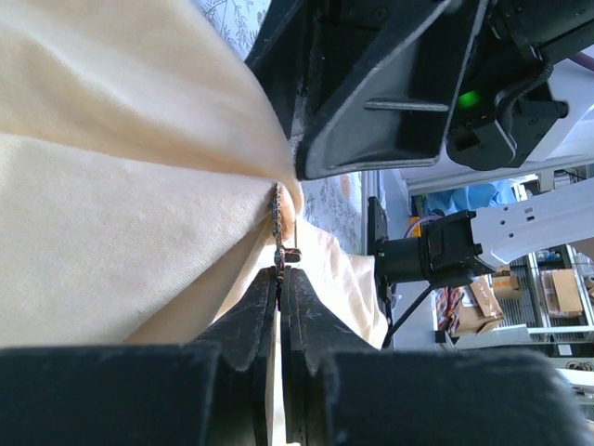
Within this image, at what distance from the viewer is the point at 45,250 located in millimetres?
136

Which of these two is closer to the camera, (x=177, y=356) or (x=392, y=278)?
(x=177, y=356)

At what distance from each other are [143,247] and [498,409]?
0.481 feet

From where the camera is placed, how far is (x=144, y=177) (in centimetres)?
15.7

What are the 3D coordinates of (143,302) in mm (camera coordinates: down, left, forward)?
(31, 61, 156)

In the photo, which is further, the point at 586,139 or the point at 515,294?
the point at 515,294

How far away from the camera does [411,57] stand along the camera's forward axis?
0.510 feet

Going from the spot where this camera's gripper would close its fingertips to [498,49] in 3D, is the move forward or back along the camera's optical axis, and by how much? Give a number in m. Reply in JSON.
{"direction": "forward", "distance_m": 0.092}

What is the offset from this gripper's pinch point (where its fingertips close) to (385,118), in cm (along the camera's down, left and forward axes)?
(-6.1, -4.0, 0.8)

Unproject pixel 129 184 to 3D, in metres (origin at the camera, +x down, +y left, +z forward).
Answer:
(-0.015, 0.066, 0.155)

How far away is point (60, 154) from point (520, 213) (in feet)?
1.509

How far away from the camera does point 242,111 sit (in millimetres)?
147

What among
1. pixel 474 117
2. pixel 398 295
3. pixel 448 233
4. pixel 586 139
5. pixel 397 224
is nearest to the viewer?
pixel 474 117

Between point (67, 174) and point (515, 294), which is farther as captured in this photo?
point (515, 294)

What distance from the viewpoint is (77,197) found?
14.5 centimetres

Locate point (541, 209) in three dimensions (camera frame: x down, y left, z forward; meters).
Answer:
(-0.015, -0.266, 0.436)

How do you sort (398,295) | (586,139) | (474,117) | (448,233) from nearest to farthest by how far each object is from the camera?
(474,117) < (586,139) < (448,233) < (398,295)

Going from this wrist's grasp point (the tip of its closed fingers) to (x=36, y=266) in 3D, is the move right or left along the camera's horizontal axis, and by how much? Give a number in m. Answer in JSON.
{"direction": "left", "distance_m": 0.084}

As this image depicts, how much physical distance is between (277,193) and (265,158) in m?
0.014

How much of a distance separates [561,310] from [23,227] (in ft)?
13.964

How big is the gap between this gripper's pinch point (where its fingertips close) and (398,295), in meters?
0.561

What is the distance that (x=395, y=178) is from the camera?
0.825 m

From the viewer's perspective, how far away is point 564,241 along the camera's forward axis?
0.431 metres

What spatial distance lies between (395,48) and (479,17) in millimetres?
47

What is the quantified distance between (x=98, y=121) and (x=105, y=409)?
14.6cm

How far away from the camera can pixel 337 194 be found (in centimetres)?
49.1

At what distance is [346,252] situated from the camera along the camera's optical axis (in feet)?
1.601
